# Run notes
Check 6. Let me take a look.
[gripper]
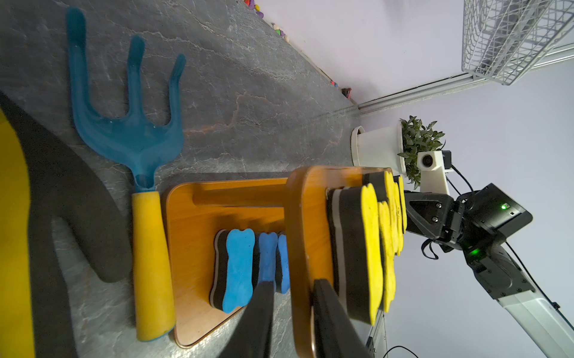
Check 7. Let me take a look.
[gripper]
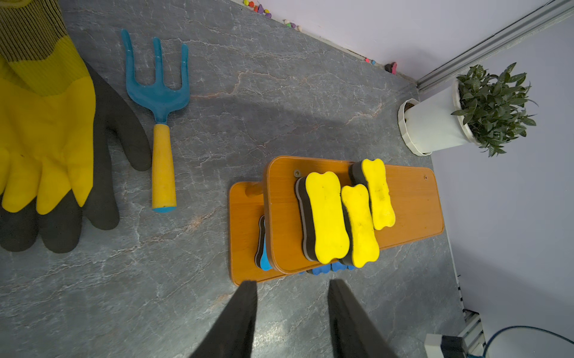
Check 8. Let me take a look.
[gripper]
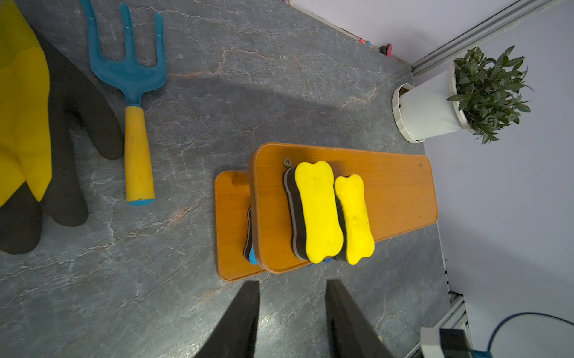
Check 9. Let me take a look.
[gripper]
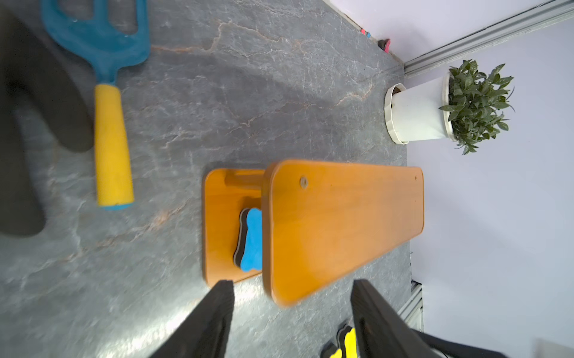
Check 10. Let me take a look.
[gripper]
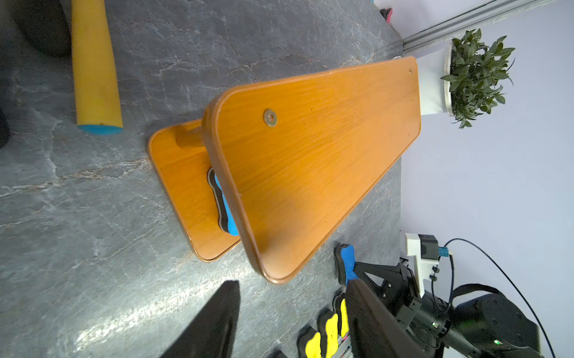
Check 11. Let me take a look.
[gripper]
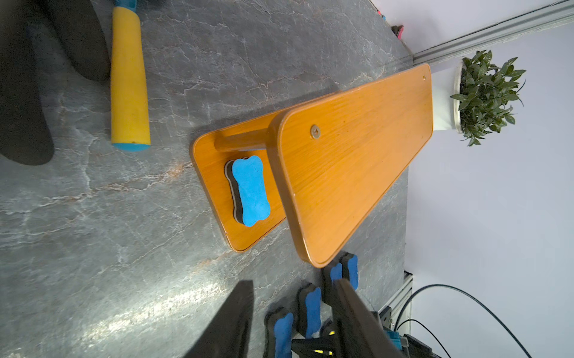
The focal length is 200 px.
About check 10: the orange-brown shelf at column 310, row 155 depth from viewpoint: 11.9 cm.
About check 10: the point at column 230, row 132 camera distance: 8.3 cm.
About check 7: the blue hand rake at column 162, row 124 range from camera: 25.2 cm.
